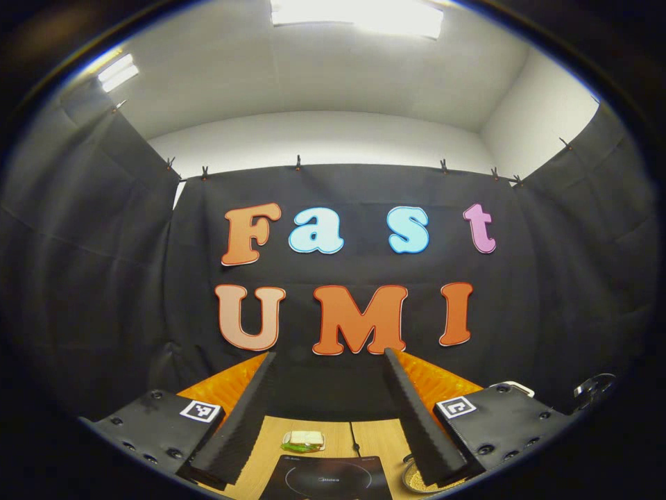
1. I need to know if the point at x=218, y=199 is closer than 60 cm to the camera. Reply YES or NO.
NO
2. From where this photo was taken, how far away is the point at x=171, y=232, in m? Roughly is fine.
0.94 m
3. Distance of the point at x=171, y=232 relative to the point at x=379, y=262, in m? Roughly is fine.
1.05 m
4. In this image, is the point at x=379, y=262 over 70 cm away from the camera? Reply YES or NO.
YES
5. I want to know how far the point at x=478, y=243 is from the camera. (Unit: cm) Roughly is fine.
89 cm
